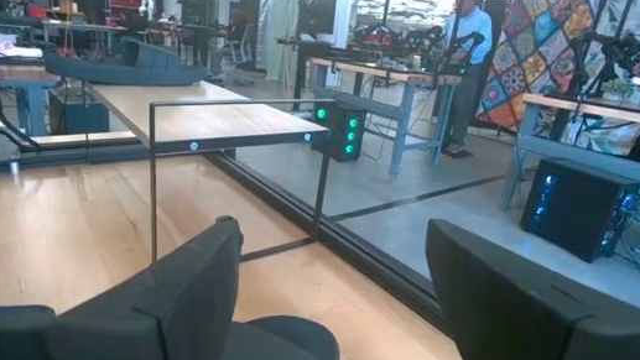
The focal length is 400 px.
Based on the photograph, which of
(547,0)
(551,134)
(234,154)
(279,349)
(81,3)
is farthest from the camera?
(547,0)

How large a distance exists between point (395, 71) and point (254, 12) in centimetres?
154.9

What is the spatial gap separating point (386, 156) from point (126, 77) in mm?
3168

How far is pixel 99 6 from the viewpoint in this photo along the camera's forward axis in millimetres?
3422

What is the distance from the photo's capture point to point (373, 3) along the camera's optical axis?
375.5 centimetres

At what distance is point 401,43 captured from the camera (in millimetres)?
3484

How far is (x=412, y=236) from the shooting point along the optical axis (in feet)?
7.790

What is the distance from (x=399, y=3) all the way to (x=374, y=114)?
45.44 inches

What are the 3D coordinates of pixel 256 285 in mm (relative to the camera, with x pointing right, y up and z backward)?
(-66, -110, -415)

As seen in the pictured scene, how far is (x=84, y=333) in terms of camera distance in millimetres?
41

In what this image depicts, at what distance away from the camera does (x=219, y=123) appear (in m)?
0.422

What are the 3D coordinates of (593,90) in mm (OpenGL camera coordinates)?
(1913, 626, -2910)

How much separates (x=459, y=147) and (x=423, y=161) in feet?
1.756

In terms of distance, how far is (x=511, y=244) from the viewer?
2.445 m

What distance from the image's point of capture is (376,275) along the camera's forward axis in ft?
1.460

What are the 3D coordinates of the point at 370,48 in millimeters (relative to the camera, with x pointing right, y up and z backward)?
(433, 1133, -3472)

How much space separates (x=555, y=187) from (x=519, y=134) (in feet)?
1.725

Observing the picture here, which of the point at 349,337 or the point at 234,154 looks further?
the point at 234,154

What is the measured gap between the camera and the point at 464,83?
3.679 m

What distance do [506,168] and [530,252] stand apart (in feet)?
5.514

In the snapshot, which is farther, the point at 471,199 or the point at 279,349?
the point at 471,199

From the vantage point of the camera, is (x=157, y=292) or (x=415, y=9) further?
(x=415, y=9)

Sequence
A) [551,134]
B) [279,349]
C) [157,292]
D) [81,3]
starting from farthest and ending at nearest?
[81,3] → [551,134] → [279,349] → [157,292]
